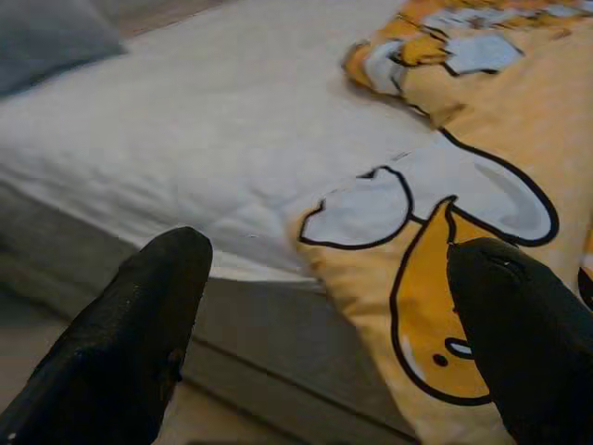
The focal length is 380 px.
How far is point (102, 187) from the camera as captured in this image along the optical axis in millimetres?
514

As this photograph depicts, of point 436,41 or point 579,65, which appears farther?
point 436,41

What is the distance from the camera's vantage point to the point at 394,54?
0.497 m

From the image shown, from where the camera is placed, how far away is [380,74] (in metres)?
0.509

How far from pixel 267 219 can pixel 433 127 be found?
0.764 feet

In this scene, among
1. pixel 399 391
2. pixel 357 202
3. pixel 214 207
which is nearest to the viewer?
pixel 399 391

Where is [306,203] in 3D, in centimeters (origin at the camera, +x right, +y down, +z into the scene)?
(0.8, -2.2, 40.0)

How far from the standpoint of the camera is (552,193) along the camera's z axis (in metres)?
0.289

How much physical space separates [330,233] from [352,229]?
0.021m

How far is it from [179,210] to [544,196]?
1.235 ft

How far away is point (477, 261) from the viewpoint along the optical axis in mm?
87

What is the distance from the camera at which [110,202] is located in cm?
50.1

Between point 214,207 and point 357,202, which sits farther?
point 214,207

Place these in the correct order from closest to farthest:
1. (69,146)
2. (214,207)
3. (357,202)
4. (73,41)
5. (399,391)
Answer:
(399,391)
(357,202)
(214,207)
(69,146)
(73,41)

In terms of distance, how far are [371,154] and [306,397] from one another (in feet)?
1.154

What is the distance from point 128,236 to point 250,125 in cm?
22.4

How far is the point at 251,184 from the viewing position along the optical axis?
0.446 meters

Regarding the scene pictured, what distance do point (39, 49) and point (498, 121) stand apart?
3.083ft

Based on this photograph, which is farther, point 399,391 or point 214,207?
point 214,207

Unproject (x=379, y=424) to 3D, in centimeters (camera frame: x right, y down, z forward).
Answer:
(10.4, 25.7, 48.7)

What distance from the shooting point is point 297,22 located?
972 millimetres

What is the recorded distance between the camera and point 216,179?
46.4 cm

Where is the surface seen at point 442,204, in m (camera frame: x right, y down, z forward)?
(0.125, -0.017, 0.327)
